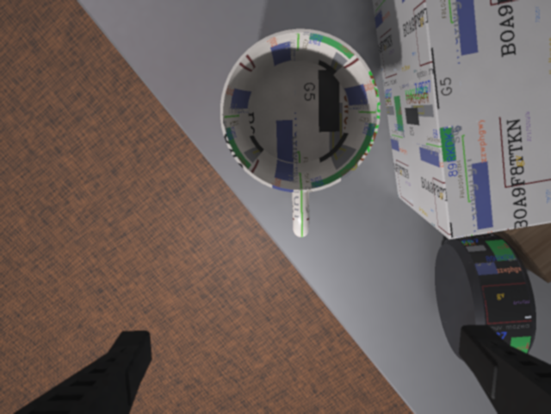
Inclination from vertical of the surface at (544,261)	90 degrees
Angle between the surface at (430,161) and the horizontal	90 degrees
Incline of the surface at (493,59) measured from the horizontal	0 degrees
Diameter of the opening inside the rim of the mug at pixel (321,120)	8.3 cm
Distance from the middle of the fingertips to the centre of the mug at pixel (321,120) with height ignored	6.8 cm
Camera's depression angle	77 degrees
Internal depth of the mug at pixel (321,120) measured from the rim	8.0 cm
